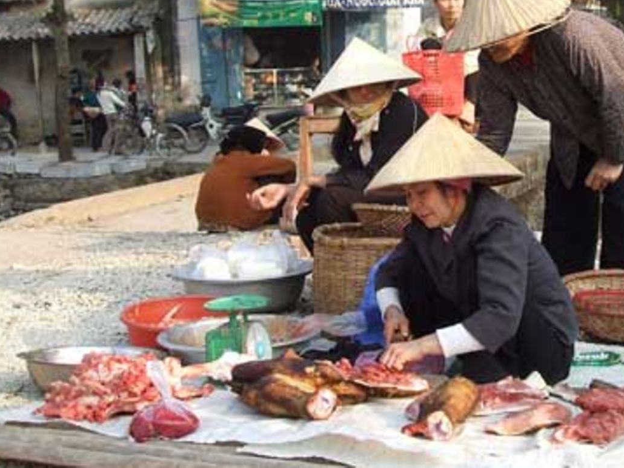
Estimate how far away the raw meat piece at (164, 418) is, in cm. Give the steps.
Endpoints: (129, 426), (199, 421)
Actual size ≈ 20.3 cm
Size in the image = √((199 − 129)² + (426 − 421)²) = 70 px
Focal length ≈ 1160 px
Distance from the camera = focal length × actual size ÷ size in the image = 1160 × 20.3 ÷ 70 = 336.4 cm
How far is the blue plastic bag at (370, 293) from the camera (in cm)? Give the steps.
Endpoints: (384, 255), (378, 346)
Actual size ≈ 35.8 cm
Size in the image = √((384 − 378)² + (346 − 255)²) = 91 px
Distance from the camera = focal length × actual size ÷ size in the image = 1160 × 35.8 ÷ 91 = 456.4 cm
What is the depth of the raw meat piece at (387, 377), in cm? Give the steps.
Endpoints: (334, 363), (427, 391)
Actual size ≈ 29.7 cm
Size in the image = √((427 − 334)² + (391 − 363)²) = 97 px
Distance from the camera = focal length × actual size ÷ size in the image = 1160 × 29.7 ÷ 97 = 355.2 cm
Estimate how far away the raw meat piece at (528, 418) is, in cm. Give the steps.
Endpoints: (486, 432), (569, 408)
Actual size ≈ 24.4 cm
Size in the image = √((569 − 486)² + (432 − 408)²) = 86 px
Distance from the camera = focal length × actual size ÷ size in the image = 1160 × 24.4 ÷ 86 = 329.1 cm
